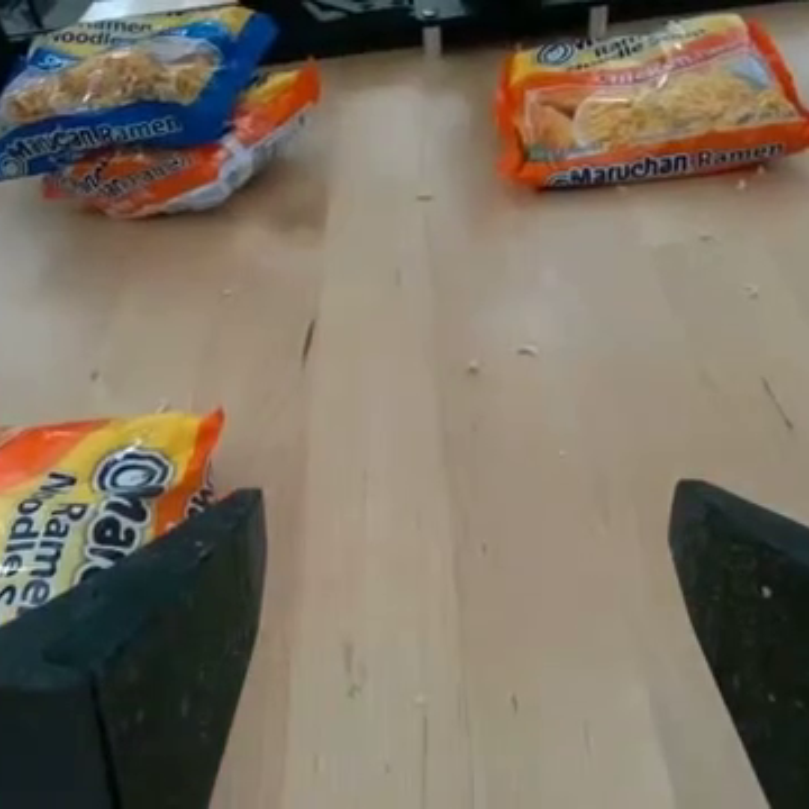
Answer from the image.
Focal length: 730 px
To line up with the gripper, the blue packet at [135, 79] must be moved to the right in this image.
The gripper backs away from the orange packet at [135, 180] by moving to the right.
